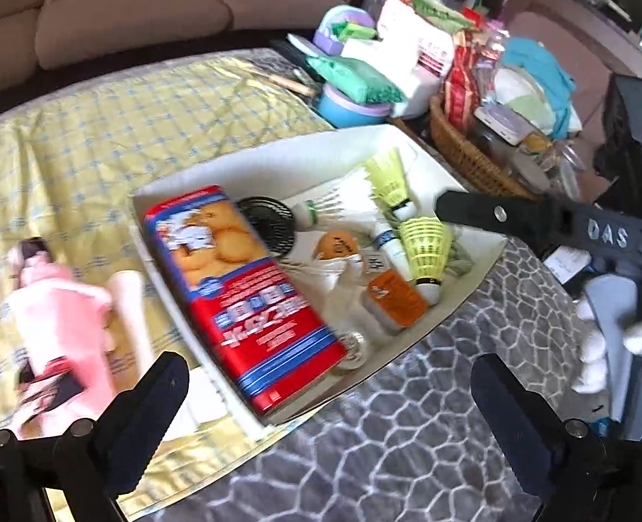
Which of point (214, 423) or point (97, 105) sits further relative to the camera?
point (97, 105)

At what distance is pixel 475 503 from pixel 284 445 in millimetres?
182

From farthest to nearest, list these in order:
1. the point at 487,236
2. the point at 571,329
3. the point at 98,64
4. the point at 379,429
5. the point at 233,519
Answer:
the point at 98,64 > the point at 571,329 > the point at 487,236 > the point at 379,429 > the point at 233,519

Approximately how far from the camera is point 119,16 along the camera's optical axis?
65.4 centimetres

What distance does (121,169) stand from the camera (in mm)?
324

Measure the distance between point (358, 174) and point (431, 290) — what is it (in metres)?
0.132

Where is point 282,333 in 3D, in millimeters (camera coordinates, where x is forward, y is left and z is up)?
(191, 22, -41)

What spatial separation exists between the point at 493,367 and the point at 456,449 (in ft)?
0.709

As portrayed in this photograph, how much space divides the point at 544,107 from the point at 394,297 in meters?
1.322

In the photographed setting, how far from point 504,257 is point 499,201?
1.085 ft

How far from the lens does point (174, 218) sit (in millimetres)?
220

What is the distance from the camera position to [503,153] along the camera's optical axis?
0.444 metres

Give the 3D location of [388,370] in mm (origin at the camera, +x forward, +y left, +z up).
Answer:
(281, -59, -95)

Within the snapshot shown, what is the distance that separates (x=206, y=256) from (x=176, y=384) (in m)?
0.123

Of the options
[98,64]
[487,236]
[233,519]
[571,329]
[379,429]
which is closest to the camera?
[233,519]

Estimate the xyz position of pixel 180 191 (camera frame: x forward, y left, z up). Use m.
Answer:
(0.248, 0.111, 0.055)

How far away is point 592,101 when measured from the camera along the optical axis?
110.2 cm

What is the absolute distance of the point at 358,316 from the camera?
293 millimetres

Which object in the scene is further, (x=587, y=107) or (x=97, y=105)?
(x=587, y=107)

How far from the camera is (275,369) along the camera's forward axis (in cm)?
17.7

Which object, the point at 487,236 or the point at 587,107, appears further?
the point at 587,107

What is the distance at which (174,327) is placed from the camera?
24.8 centimetres

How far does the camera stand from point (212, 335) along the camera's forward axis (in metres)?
0.183
